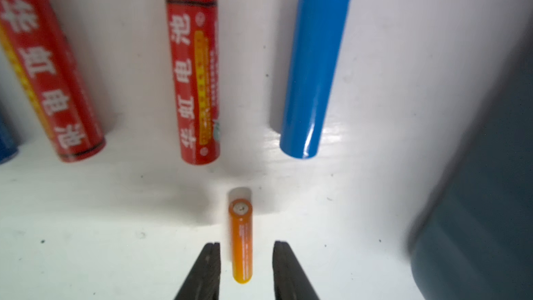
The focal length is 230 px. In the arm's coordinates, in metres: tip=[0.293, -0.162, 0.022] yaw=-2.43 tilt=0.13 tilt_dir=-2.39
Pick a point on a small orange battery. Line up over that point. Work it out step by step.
Small orange battery: at (239, 206)
Where the gripper would land: (248, 241)
Error right in the image ~ -0.003 m
Error up in the image ~ 0.017 m
Image right, in the arm's axes = (cos(yaw), sin(yaw)) = (cos(-2.43), sin(-2.43)) = (-0.757, -0.653)
Image up, in the arm's axes = (-sin(yaw), cos(yaw)) = (0.653, -0.757)
Move = error right * image right + error up * image up = -0.003 * (-0.757, -0.653) + 0.017 * (0.653, -0.757) = (0.013, -0.011) m
New position = tip + move = (0.293, -0.162) + (0.013, -0.011) = (0.306, -0.173) m
Distance to move = sqrt(0.013**2 + (-0.011)**2) = 0.017 m
Lined up to begin with (within 0.02 m)? 0.017 < 0.02, so yes
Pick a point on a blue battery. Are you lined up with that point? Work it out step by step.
Blue battery: at (323, 1)
Where the gripper would land: (248, 241)
Error right in the image ~ 0.018 m
Error up in the image ~ 0.089 m
Image right, in the arm's axes = (cos(yaw), sin(yaw)) = (cos(-2.43), sin(-2.43)) = (-0.757, -0.653)
Image up, in the arm's axes = (-sin(yaw), cos(yaw)) = (0.653, -0.757)
Move = error right * image right + error up * image up = 0.018 * (-0.757, -0.653) + 0.089 * (0.653, -0.757) = (0.044, -0.079) m
New position = tip + move = (0.293, -0.162) + (0.044, -0.079) = (0.337, -0.241) m
Distance to move = sqrt(0.044**2 + (-0.079)**2) = 0.090 m
Lined up (within 0.02 m)? 0.090 >= 0.02, so no
